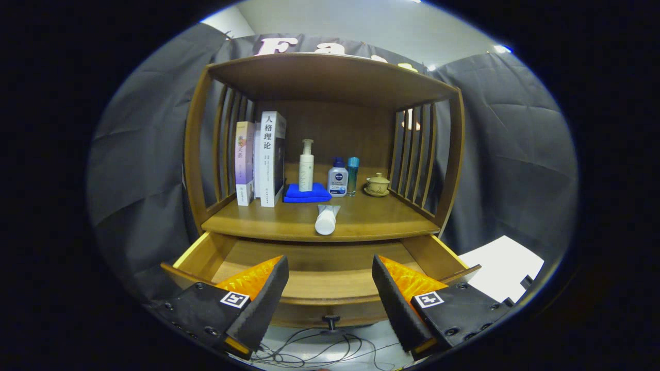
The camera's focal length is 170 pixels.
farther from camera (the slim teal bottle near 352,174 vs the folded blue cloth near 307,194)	slim teal bottle
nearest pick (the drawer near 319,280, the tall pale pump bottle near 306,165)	drawer
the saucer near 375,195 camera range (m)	0.56
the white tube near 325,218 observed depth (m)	0.29
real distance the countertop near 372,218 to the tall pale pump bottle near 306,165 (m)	0.26
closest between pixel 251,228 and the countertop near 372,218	pixel 251,228
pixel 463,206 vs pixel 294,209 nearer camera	pixel 294,209
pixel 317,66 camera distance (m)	0.26
